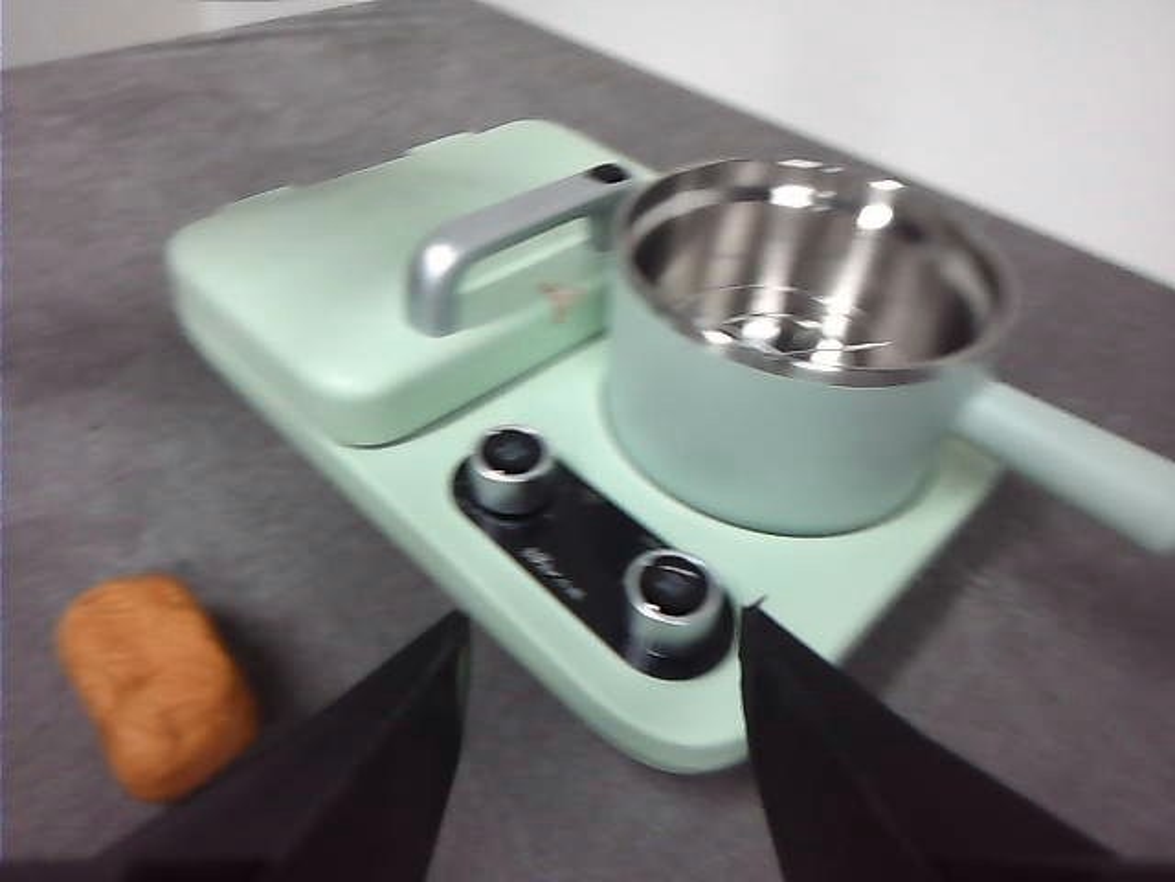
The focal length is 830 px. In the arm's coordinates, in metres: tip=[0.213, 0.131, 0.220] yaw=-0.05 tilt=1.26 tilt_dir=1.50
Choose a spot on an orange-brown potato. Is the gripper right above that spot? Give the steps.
Orange-brown potato: pixel (160, 688)
Spot straight below the gripper: below the image
Error right in the image ≈ -0.141 m
Error up in the image ≈ 0.087 m
Image right, in the arm's axes = (cos(yaw), sin(yaw)) = (cos(-0.05), sin(-0.05)) = (0.999, -0.050)
Image up, in the arm's axes = (-sin(yaw), cos(yaw)) = (0.050, 0.999)
Move = error right × image right + error up × image up = -0.141 × (0.999, -0.050) + 0.087 × (0.050, 0.999) = (-0.137, 0.094) m
Goal = tip + move = (0.213, 0.131) + (-0.137, 0.094) = (0.076, 0.225) m
Distance to move = √((-0.137)² + 0.094²) = 0.166 m
Lined up (within 0.02 m)? 0.166 ≥ 0.02, so no
